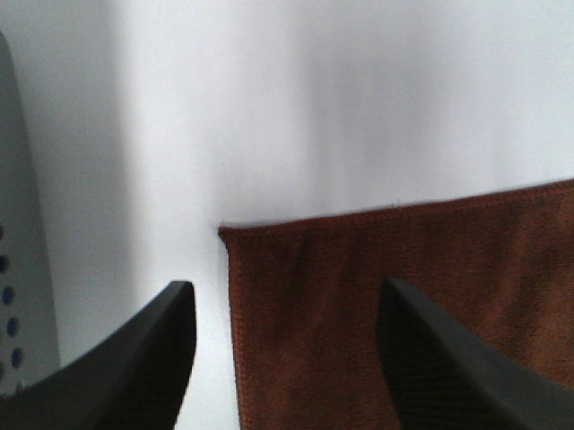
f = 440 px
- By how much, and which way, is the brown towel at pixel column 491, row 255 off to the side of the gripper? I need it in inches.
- 3.3 inches right
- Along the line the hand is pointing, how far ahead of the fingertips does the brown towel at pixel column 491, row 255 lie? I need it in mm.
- 54 millimetres
